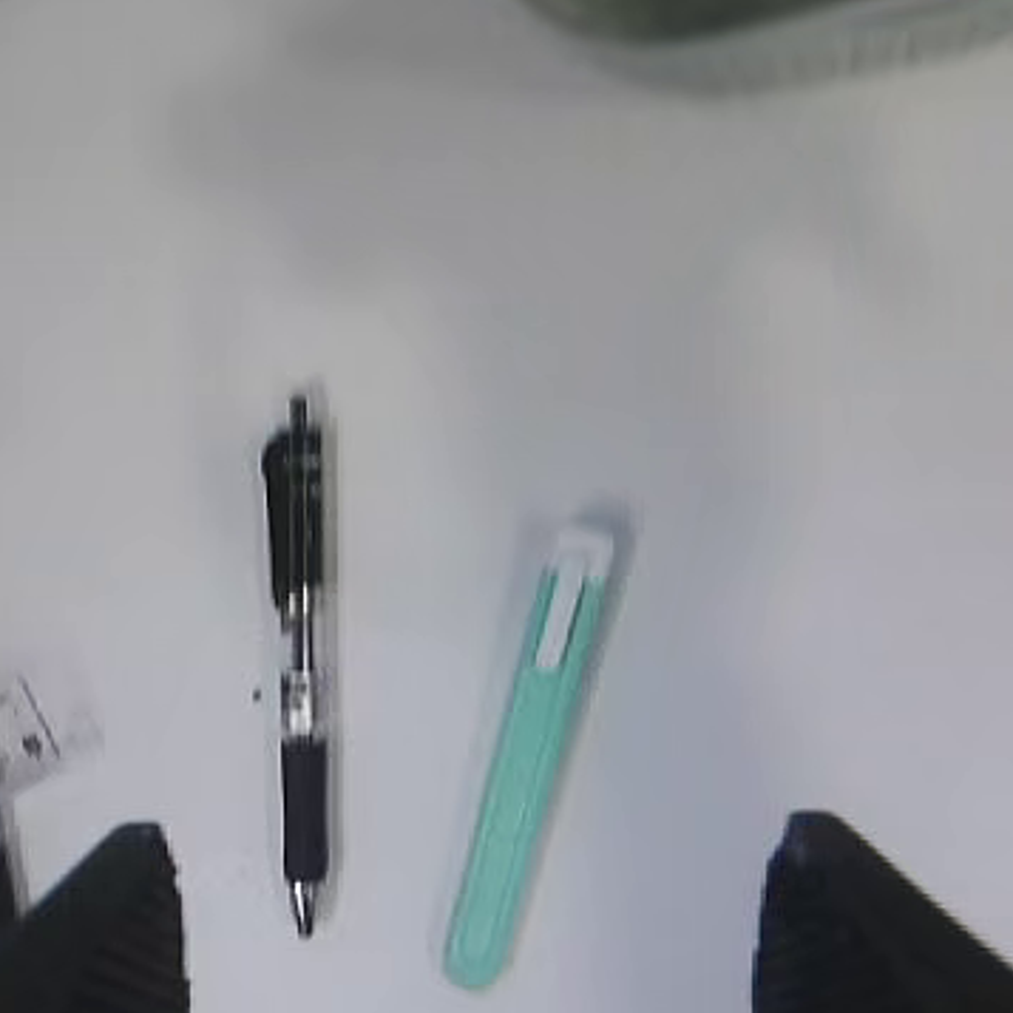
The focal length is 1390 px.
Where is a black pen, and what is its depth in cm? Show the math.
Pixel: (293, 452)
Opposite edges: (291, 401), (300, 934)
Size in the image = √((300 - 291)² + (934 - 401)²) = 533 px
Real size ≈ 14.1 cm
Distance from the camera = focal length × real size / size in the image = 1390 × 14.1 / 533 = 36.8 cm
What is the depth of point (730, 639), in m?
0.340
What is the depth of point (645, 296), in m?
0.341
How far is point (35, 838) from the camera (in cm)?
39.9
